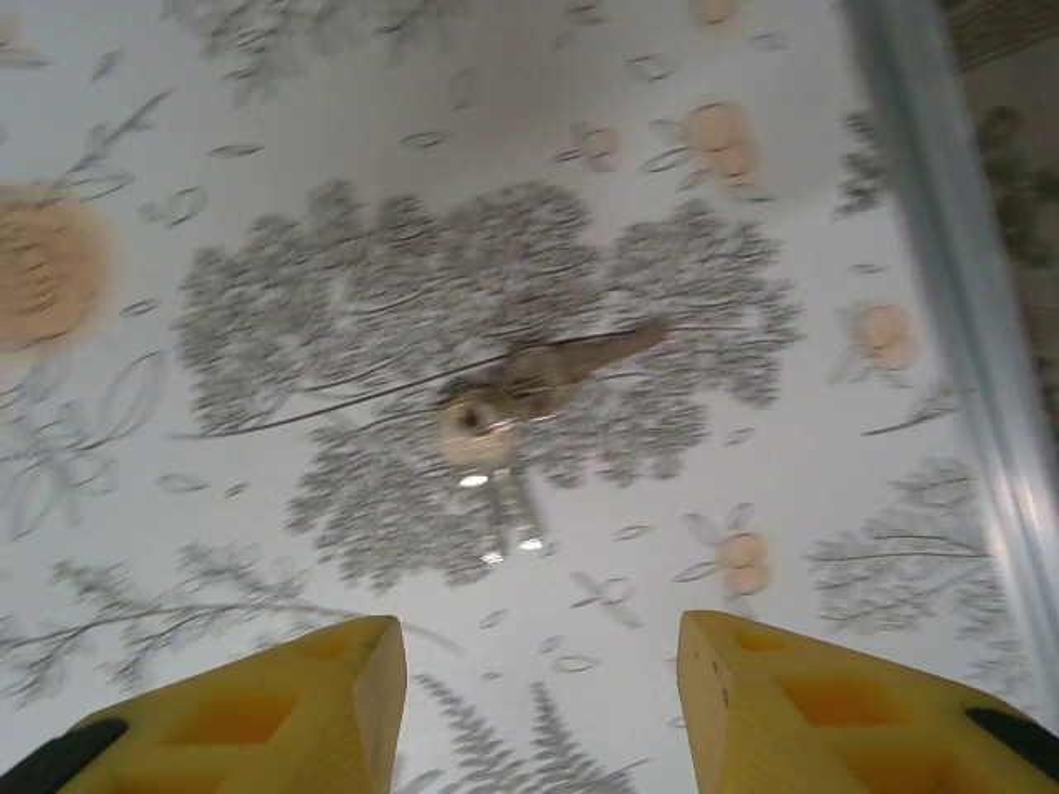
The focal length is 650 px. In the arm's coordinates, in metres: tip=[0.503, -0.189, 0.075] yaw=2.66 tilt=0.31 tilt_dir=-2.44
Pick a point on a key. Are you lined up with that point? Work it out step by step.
Key: at (540, 379)
Spot straight below the gripper: (510, 518)
Offset right in the picture ≈ 0.007 m
Offset up in the picture ≈ 0.032 m
Picture right, in the arm's axes = (cos(yaw), sin(yaw)) = (cos(2.66), sin(2.66)) = (-0.886, 0.463)
Picture up, in the arm's axes = (-sin(yaw), cos(yaw)) = (-0.463, -0.886)
Move = offset right × picture right + offset up × picture up = 0.007 × (-0.886, 0.463) + 0.032 × (-0.463, -0.886) = (-0.021, -0.025) m
New position = tip + move = (0.503, -0.189) + (-0.021, -0.025) = (0.482, -0.214) m
Distance to move = √((-0.021)² + (-0.025)²) = 0.033 m
Lined up (within 0.02 m)? 0.033 ≥ 0.02, so no
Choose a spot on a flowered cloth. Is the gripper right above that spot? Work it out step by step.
Flowered cloth: at (249, 497)
Spot straight below the gripper: (510, 518)
Offset right in the picture ≈ -0.057 m
Offset up in the picture ≈ 0.009 m
Picture right, in the arm's axes = (cos(yaw), sin(yaw)) = (cos(2.66), sin(2.66)) = (-0.886, 0.463)
Picture up, in the arm's axes = (-sin(yaw), cos(yaw)) = (-0.463, -0.886)
Move = offset right × picture right + offset up × picture up = -0.057 × (-0.886, 0.463) + 0.009 × (-0.463, -0.886) = (0.046, -0.034) m
New position = tip + move = (0.503, -0.189) + (0.046, -0.034) = (0.549, -0.223) m
Distance to move = √(0.046² + (-0.034)²) = 0.057 m
Lined up (within 0.02 m)? 0.057 ≥ 0.02, so no
